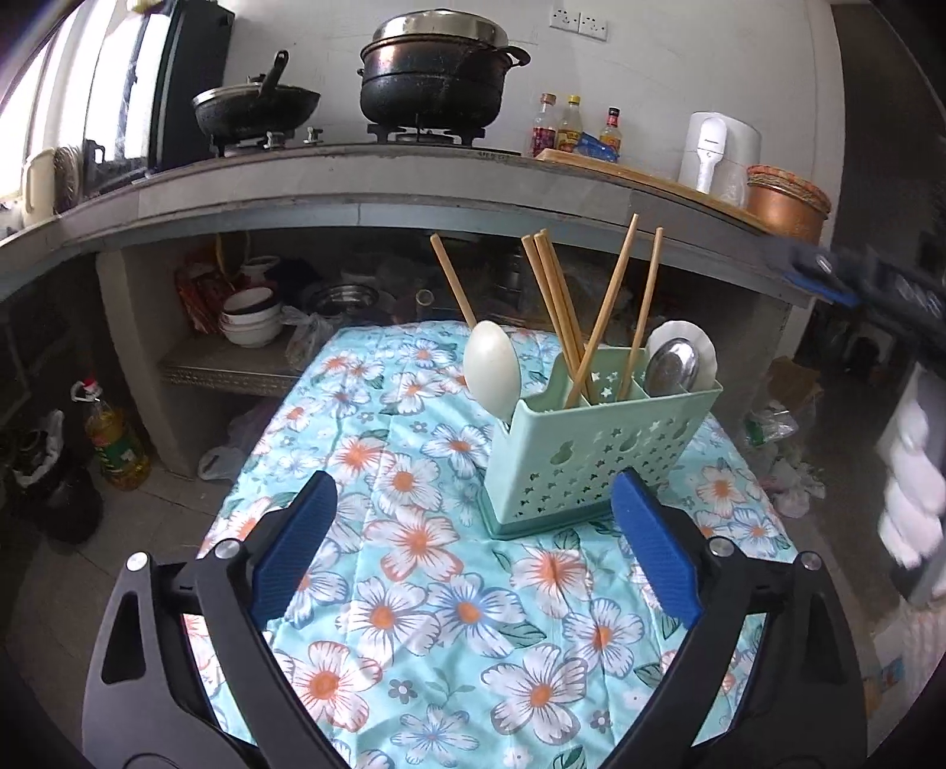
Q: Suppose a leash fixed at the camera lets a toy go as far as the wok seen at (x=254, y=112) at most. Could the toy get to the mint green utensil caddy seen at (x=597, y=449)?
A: yes
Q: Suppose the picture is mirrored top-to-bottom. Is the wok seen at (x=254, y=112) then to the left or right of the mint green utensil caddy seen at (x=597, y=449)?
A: left
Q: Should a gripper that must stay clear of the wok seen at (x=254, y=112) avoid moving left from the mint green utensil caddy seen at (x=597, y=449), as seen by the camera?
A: yes
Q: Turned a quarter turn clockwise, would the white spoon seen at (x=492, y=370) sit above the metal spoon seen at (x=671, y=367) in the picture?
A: yes
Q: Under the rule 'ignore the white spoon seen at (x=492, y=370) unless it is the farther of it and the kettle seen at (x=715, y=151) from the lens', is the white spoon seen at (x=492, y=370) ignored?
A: yes
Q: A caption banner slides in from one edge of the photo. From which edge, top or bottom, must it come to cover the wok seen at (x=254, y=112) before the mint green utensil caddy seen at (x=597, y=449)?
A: top
